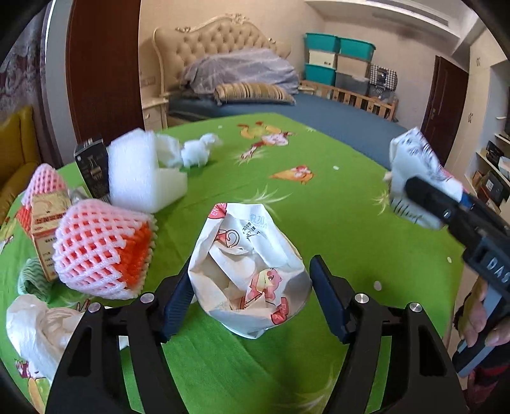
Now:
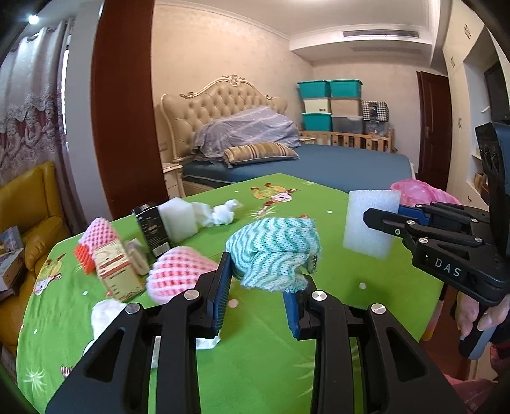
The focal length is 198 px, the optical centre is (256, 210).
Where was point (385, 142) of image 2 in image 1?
[387, 109]
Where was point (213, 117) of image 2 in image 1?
[208, 53]
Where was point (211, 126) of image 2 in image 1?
[204, 61]
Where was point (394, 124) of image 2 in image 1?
[400, 95]
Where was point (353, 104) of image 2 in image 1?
[362, 65]
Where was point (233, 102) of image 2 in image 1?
[233, 41]
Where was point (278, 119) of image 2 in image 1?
[279, 63]
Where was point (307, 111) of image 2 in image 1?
[310, 62]
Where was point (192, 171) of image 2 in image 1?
[179, 107]
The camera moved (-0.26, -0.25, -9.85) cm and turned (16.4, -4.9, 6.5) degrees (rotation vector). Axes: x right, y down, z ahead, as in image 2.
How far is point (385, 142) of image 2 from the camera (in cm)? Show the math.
In image 1: (387, 109)
Lens distortion: too large to triangulate
Depth by eye ≈ 256.8 cm
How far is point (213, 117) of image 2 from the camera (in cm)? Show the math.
In image 1: (208, 53)
Lens distortion: too large to triangulate
Depth by eye ≈ 206.8 cm
